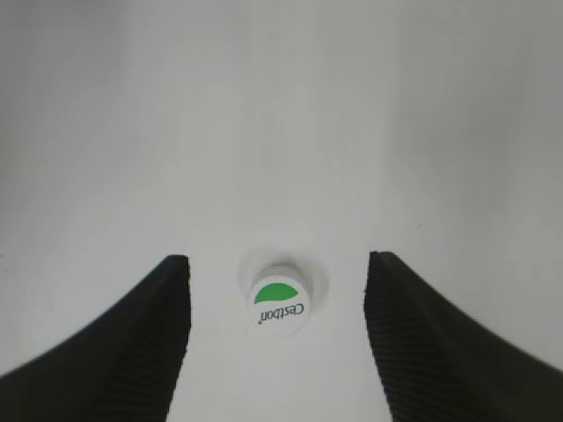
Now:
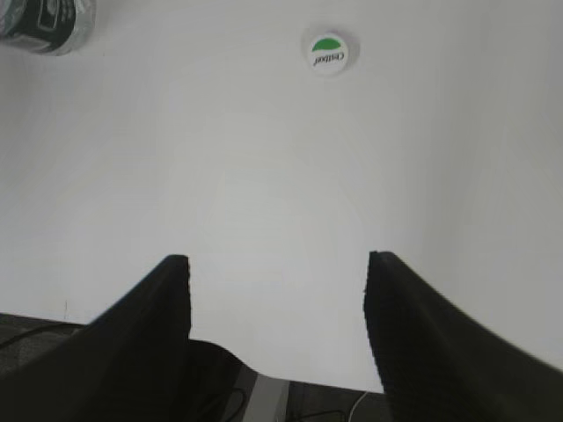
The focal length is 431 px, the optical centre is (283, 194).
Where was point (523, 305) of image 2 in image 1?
out of view
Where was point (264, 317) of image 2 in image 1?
out of view
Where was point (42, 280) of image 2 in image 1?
out of view
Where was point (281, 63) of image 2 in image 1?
hidden
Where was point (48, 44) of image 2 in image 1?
out of view
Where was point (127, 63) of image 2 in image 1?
out of view
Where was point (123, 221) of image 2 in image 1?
out of view
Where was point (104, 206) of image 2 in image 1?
out of view
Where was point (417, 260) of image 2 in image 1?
out of view
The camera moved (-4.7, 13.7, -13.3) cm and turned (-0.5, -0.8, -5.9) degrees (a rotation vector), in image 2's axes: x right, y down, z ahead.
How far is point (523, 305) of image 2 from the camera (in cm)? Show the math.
Same point in image 1: out of view, so can't triangulate
Estimated depth ≈ 33.4 cm
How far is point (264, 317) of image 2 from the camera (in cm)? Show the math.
Same point in image 1: out of view, so can't triangulate
Estimated depth ≈ 36.3 cm
